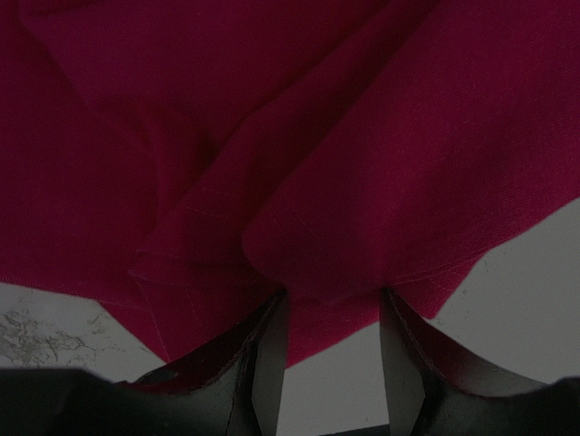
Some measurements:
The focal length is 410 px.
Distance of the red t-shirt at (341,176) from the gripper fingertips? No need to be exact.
2 inches
